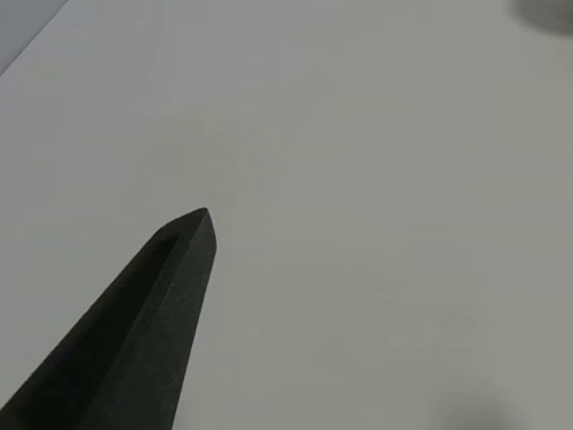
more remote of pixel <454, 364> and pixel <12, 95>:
pixel <12, 95>
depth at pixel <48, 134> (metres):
0.416
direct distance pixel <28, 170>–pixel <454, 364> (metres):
0.273
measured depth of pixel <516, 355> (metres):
0.211
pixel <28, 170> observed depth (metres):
0.386
